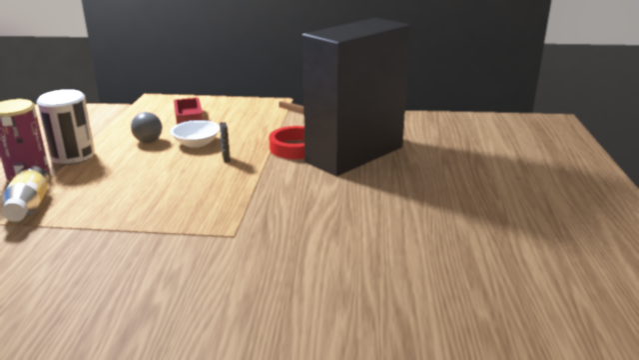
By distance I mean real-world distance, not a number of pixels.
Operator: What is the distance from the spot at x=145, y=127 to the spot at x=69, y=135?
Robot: 12.8 centimeters
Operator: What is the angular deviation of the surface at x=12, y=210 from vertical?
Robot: 0 deg
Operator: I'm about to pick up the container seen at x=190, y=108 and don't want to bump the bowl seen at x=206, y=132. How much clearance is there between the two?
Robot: 3.9 centimeters
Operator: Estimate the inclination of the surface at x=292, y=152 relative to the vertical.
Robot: 0 deg
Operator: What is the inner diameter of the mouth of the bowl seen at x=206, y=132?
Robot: 8.1 centimeters
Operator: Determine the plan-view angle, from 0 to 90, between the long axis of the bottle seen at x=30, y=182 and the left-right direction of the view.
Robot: 82 deg
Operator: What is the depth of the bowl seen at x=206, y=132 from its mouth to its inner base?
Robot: 2.1 centimeters
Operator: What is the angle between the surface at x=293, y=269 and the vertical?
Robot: 90 deg
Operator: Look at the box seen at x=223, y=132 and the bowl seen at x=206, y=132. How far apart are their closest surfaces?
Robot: 3.9 centimeters
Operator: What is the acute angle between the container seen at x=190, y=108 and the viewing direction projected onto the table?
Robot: 15 deg
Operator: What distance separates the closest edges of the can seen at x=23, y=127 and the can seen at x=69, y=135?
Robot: 1.6 centimeters
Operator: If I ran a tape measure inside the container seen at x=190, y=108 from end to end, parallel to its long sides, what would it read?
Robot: 8.7 centimeters
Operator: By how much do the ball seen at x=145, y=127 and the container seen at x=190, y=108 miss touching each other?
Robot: 5.1 centimeters
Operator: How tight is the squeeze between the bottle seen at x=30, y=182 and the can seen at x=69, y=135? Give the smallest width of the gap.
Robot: 9.7 centimeters
